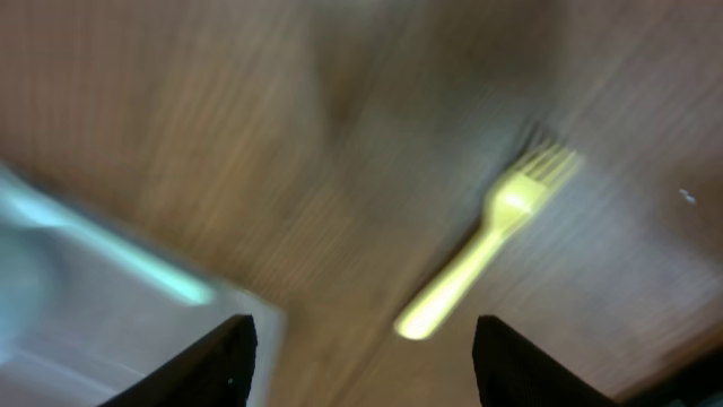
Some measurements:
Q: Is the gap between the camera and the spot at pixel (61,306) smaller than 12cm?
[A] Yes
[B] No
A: B
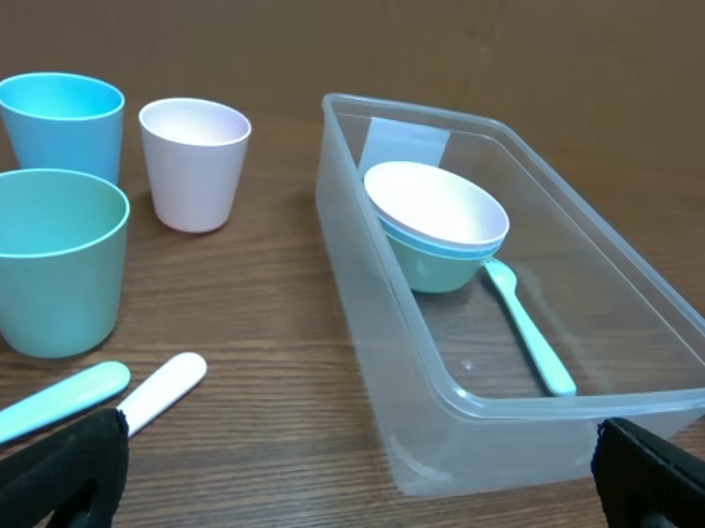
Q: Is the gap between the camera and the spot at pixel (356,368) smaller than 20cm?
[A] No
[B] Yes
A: A
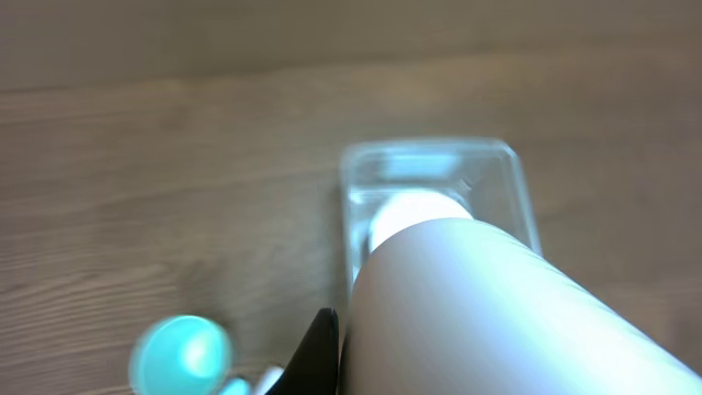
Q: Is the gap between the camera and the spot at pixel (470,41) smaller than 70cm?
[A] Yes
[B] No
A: A
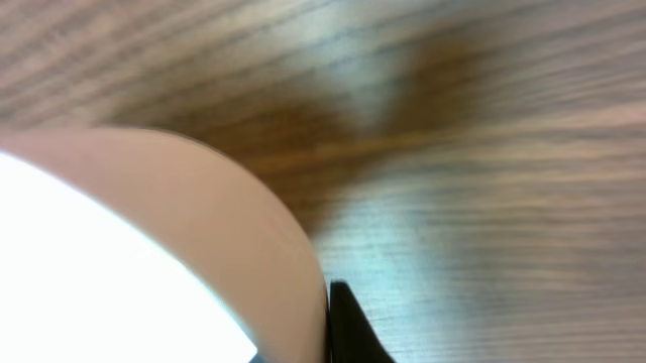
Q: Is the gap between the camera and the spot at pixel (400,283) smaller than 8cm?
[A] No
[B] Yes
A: A
